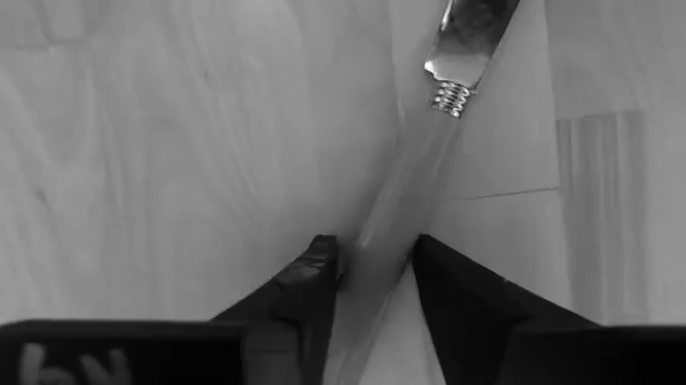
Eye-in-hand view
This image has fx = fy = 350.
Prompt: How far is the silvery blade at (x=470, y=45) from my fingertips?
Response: 6.7 cm

